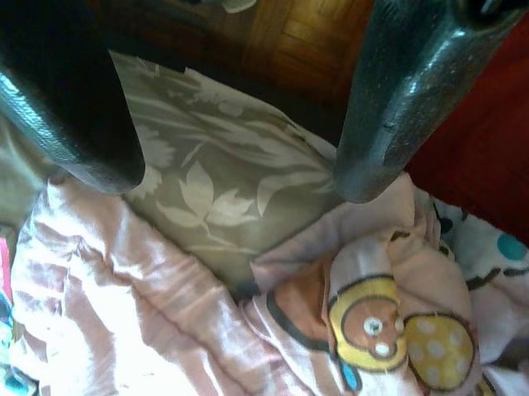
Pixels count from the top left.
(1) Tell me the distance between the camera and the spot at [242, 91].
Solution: about 49.6 cm
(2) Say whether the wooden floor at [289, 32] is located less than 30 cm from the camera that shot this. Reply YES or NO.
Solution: NO
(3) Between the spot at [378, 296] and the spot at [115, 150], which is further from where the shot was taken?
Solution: the spot at [378, 296]
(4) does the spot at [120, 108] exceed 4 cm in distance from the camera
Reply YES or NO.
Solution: YES
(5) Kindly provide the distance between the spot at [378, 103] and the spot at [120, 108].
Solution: about 6.6 cm
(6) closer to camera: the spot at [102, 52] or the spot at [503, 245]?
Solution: the spot at [102, 52]
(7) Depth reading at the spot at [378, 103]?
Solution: about 6.3 cm
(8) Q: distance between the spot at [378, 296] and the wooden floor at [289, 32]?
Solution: about 51.5 cm
